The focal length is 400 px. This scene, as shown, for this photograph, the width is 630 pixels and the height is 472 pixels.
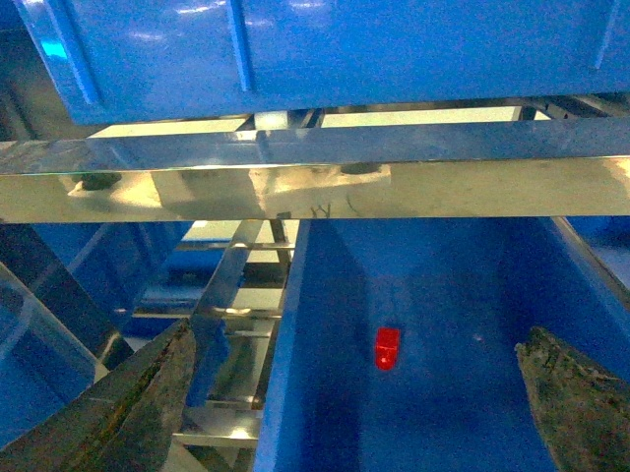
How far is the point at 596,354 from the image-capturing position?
43.3 centimetres

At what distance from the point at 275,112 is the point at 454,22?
0.355 ft

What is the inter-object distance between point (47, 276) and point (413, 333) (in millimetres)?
490

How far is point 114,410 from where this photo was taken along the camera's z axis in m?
0.07

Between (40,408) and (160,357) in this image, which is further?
(40,408)

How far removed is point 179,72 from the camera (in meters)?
0.22

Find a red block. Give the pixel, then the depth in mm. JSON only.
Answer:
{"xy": [386, 346], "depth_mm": 563}

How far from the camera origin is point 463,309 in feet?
2.15

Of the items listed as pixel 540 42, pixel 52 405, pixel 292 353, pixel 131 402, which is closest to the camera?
pixel 131 402

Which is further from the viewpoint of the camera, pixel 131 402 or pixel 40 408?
pixel 40 408

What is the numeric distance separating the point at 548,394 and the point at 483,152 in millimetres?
126

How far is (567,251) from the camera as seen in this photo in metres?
0.49

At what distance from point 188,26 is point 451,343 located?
21.57 inches

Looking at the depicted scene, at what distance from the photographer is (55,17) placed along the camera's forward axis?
0.687 ft

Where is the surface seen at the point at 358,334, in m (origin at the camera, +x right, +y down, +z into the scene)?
(0.059, 0.142, 0.630)

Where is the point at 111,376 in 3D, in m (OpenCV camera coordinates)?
(-0.040, 0.025, 0.075)

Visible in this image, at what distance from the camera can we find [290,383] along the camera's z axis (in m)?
0.37

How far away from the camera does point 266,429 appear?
327 mm
